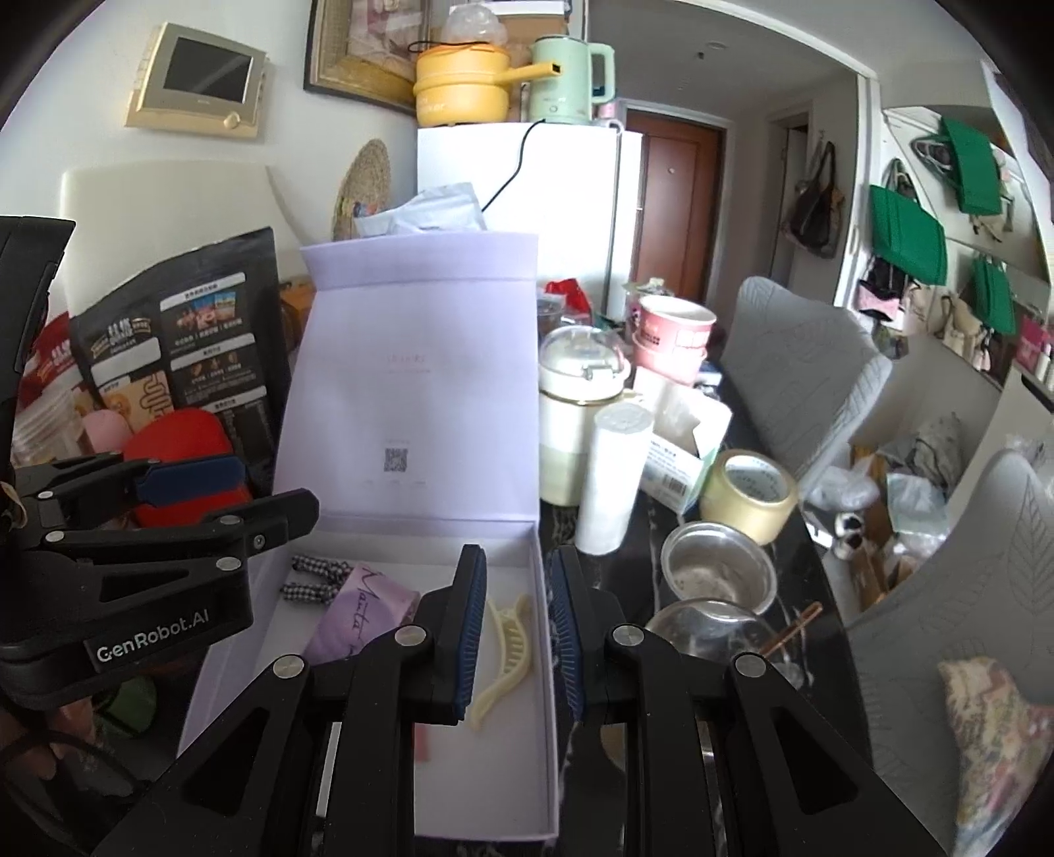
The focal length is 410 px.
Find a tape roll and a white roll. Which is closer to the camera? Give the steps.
Tape roll: at (748, 507), depth ≈ 33.8 cm
White roll: at (620, 426), depth ≈ 28.4 cm
Depths: 28.4 < 33.8
Closer: white roll
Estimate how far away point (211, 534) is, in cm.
9.0
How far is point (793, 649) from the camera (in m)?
0.256
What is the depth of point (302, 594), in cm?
28.0
